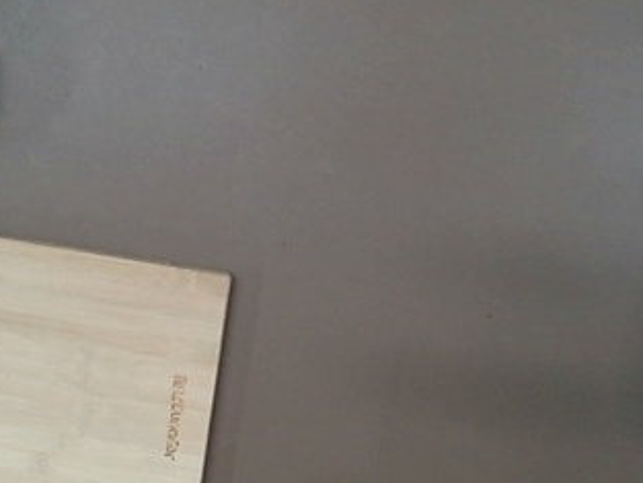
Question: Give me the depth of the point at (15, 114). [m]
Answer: 0.599 m

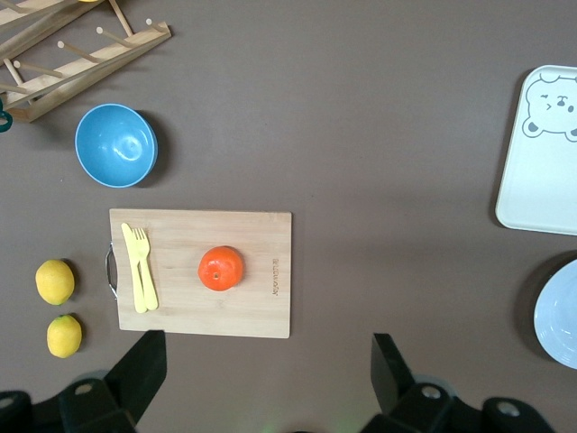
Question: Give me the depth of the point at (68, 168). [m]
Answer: 0.627 m

